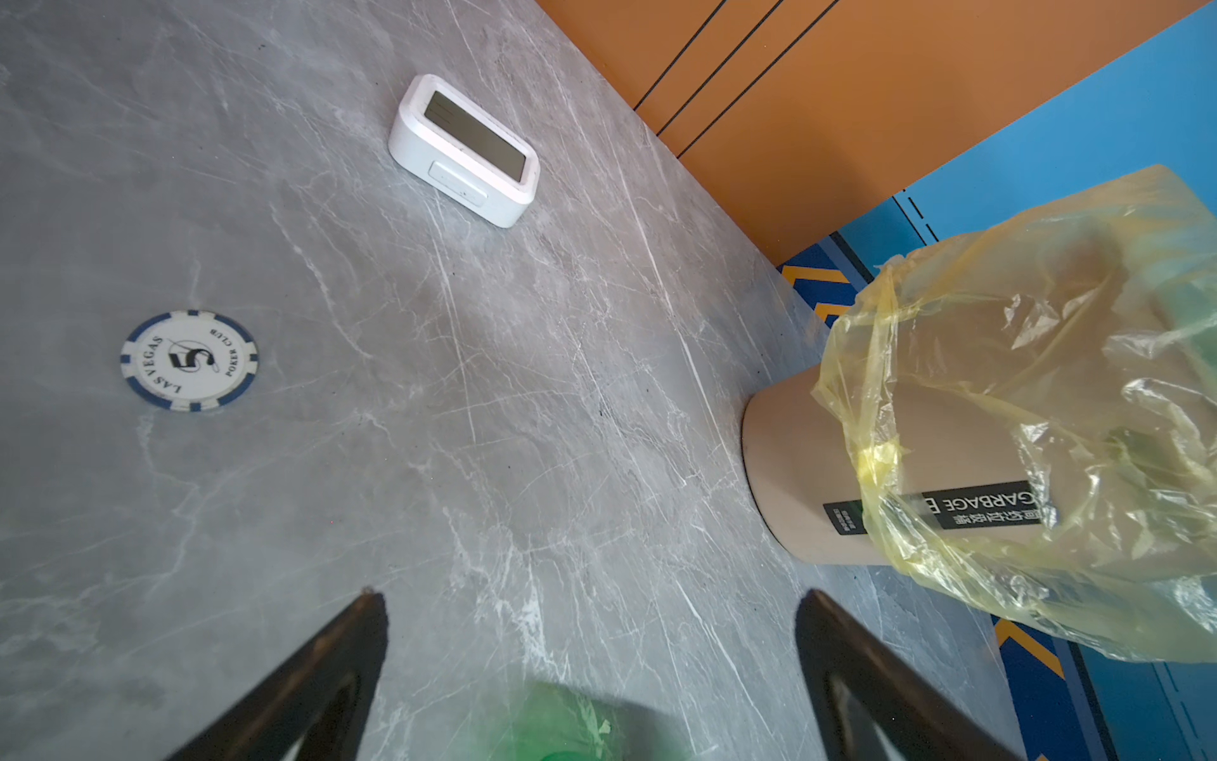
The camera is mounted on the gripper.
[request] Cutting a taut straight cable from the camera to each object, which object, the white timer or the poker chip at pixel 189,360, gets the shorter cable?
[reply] the poker chip
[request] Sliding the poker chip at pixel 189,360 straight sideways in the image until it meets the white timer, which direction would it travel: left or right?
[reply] right
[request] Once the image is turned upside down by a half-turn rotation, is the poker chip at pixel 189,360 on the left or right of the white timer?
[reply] right
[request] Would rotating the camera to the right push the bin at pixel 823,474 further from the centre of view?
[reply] no
